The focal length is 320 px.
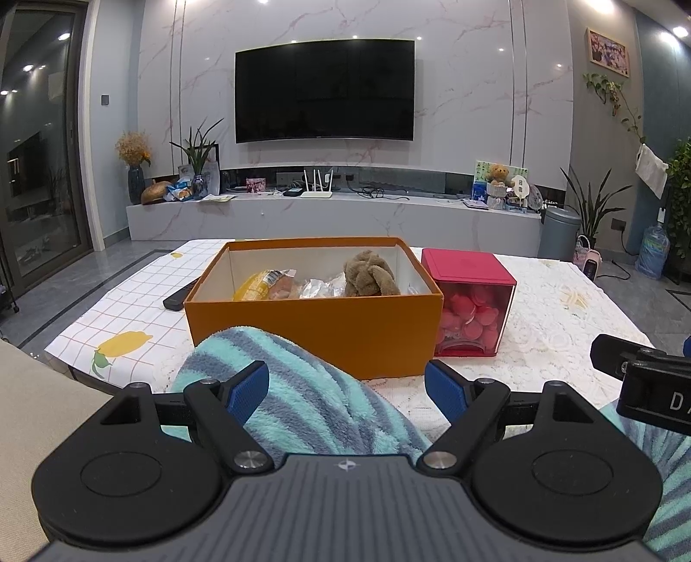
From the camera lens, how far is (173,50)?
1.687 metres

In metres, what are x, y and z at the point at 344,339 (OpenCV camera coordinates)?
(-0.002, 0.055, 0.353)

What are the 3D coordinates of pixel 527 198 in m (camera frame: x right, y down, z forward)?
(1.187, -0.598, 1.827)

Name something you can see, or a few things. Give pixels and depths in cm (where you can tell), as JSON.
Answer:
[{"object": "open orange box", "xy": [315, 329], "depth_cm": 34.3}, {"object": "dark remote", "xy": [179, 296]}, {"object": "brown plush toy", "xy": [369, 275], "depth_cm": 36.9}]

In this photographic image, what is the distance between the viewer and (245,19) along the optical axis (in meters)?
1.564

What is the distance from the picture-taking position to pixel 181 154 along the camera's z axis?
2.083 meters

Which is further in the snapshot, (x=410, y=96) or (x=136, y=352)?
(x=410, y=96)

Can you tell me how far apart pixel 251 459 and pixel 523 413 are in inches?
3.12

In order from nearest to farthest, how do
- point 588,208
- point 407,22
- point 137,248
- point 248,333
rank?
point 248,333, point 407,22, point 588,208, point 137,248

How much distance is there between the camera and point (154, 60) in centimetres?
172.9

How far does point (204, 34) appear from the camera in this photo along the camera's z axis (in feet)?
5.337

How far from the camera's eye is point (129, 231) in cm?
220.3

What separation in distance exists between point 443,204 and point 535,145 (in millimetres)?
821

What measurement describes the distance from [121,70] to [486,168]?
291.7 centimetres

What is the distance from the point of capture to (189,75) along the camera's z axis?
1.782 metres

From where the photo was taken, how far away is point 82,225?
189.7 centimetres

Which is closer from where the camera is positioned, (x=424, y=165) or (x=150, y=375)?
(x=150, y=375)

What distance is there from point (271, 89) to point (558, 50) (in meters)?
1.982
